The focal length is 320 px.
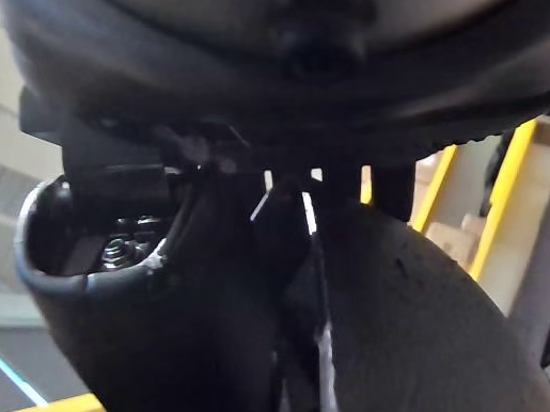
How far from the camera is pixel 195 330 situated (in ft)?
0.199

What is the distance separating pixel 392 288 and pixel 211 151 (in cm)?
4.7

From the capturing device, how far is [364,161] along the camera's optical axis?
0.076 metres

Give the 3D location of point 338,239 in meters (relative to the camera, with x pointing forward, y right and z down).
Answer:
(0.071, 0.014, 0.008)

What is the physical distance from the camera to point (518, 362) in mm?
59

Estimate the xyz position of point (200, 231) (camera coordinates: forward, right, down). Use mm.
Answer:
(63, -14, 5)

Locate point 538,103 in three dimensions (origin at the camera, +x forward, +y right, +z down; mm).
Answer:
(67, 55, -22)

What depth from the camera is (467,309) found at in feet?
0.210

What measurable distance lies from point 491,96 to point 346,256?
4.3 cm

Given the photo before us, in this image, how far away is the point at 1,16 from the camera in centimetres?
5.9

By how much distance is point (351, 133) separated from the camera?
0.068 metres

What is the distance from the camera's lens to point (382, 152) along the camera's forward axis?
7.4 cm

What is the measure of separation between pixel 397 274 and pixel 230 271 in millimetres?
35

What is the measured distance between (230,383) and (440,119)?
0.230 feet

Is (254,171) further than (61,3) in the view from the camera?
Yes

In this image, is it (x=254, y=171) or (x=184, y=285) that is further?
(x=254, y=171)

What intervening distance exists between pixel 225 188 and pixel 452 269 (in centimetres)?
5.4

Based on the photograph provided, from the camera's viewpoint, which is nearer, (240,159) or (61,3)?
(61,3)

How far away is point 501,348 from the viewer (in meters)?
0.060

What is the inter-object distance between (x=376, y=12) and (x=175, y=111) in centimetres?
3.9

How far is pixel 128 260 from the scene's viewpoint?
6.0cm
